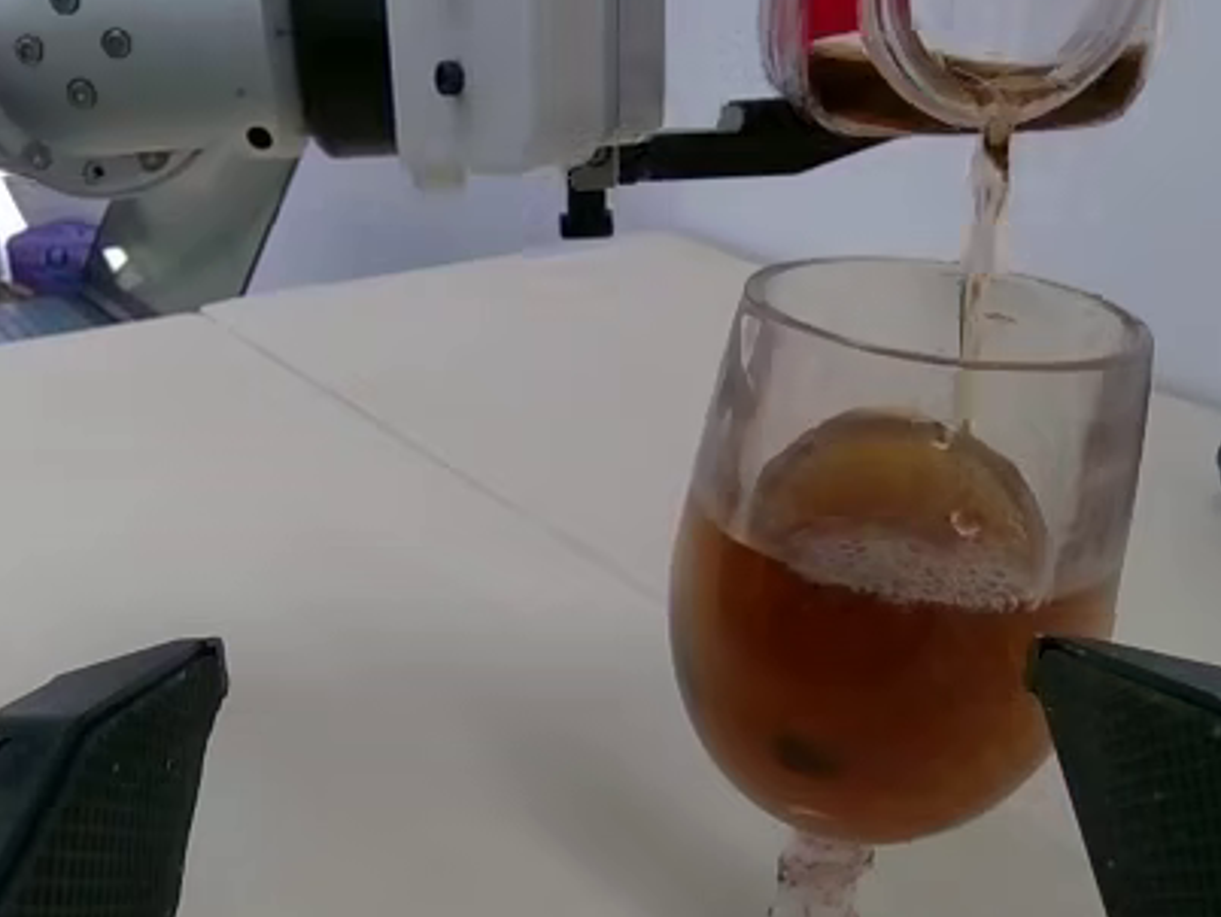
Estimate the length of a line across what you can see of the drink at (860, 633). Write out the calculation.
Physical size ~ 6.7 cm
Edge pixels: (725, 769), (1020, 475)
Size in pixels = sqrt((1020 - 725)**2 + (769 - 475)**2) = 416 px
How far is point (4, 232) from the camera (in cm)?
110.0
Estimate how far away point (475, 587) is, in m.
0.440
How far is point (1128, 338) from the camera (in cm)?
18.1
